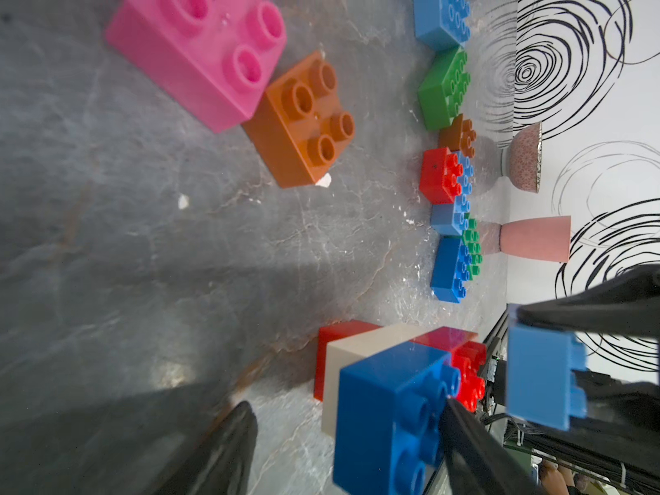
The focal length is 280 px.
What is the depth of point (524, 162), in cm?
46.9
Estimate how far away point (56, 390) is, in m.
0.062
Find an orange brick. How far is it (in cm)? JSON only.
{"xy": [300, 128], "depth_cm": 9.1}
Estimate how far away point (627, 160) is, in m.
0.546
